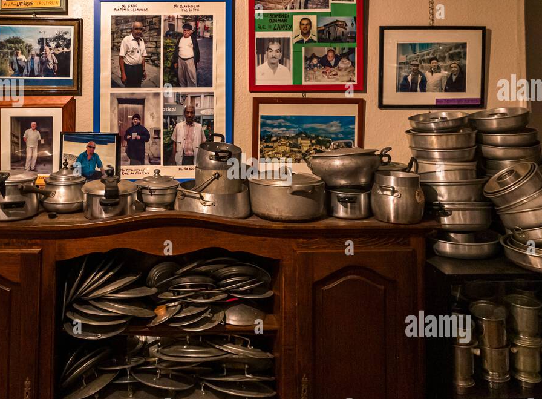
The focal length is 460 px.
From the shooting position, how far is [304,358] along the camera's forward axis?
1.73m

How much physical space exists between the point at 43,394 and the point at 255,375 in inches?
31.7

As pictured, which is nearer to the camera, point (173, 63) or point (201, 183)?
point (201, 183)

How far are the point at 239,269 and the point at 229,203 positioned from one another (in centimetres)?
28

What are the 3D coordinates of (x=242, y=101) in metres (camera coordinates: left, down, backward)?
(0.14, -0.48, -2.26)

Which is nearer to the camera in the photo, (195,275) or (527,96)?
(195,275)

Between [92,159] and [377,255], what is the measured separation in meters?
1.37

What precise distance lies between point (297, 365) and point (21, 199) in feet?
3.99

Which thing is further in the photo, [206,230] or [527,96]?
[527,96]

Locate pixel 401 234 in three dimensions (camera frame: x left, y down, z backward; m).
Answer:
(-0.49, 0.13, -1.75)

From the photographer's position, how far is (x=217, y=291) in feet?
6.00

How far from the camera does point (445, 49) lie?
7.43ft

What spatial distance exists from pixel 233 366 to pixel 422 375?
763 mm

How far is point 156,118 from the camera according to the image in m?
2.25

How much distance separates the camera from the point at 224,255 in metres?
2.07

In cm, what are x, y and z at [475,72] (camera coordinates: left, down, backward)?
(-99, -62, -227)

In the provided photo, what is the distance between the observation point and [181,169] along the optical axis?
2268mm

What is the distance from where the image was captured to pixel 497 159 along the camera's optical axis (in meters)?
1.98

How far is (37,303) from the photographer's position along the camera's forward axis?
66.5 inches

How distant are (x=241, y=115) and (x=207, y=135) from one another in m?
0.20

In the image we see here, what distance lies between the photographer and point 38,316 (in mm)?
1693
